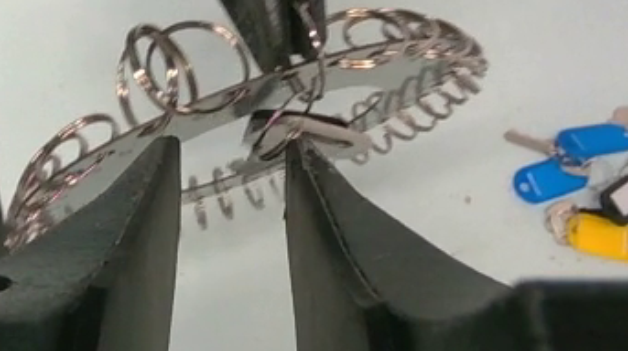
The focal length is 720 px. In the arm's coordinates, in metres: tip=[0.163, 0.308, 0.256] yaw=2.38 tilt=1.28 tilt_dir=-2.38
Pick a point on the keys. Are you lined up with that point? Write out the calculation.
Keys: pixel (592, 181)
Where the gripper would land if lowered straight down: (171, 278)
Gap right in the picture ~ 0.245 m
Gap up in the picture ~ 0.056 m
Picture right, in the arm's axes = (cos(yaw), sin(yaw)) = (cos(2.38), sin(2.38)) = (-0.724, 0.690)
Picture up, in the arm's axes = (-sin(yaw), cos(yaw)) = (-0.690, -0.724)
Move = gap right * picture right + gap up * picture up = 0.245 * (-0.724, 0.690) + 0.056 * (-0.690, -0.724) = (-0.216, 0.129) m
Goal = tip + move = (0.163, 0.308) + (-0.216, 0.129) = (-0.053, 0.437) m
Distance to move = sqrt((-0.216)**2 + 0.129**2) = 0.252 m
Lined up (within 0.02 m)? 0.252 >= 0.02, so no
